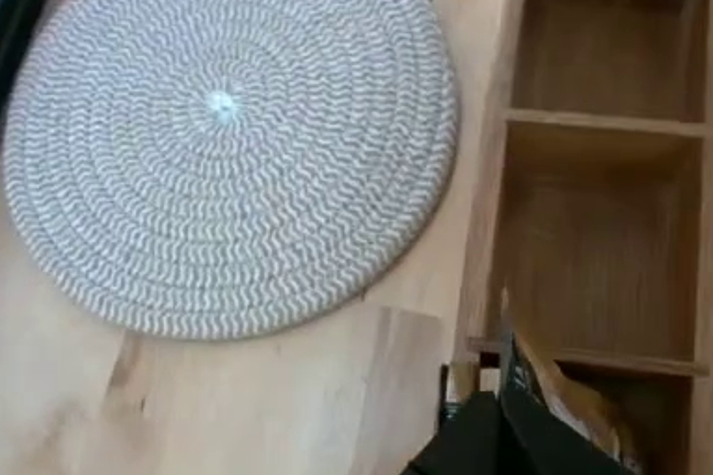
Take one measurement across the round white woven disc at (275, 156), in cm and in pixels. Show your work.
Real span ~ 19.2 cm
Opposite edges: (4, 156), (451, 156)
Span in pixels = 451 - 4 = 447 px
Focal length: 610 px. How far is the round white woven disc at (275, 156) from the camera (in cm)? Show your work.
Distance from the camera = focal length * real span / span in pixels = 610 * 19.2 / 447 = 26.2 cm
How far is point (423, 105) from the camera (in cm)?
24.4
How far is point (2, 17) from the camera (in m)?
0.267
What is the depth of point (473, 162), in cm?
24.4
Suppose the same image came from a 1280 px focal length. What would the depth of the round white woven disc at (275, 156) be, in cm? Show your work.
Distance from the camera = focal length * real span / span in pixels = 1280 * 19.2 / 447 = 55.0 cm
